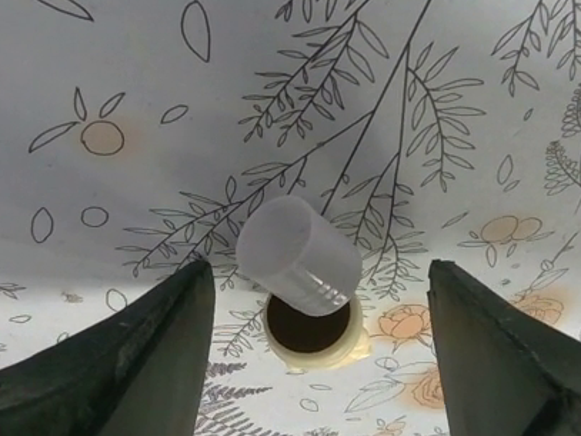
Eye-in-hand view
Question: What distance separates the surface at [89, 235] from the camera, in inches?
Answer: 5.4

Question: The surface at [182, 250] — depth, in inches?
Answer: 5.7

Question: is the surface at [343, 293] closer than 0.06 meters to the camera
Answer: No

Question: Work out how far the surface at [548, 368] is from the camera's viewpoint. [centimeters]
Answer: 8.0

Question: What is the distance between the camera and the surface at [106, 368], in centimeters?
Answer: 8.5

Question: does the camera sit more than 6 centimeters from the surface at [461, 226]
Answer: Yes

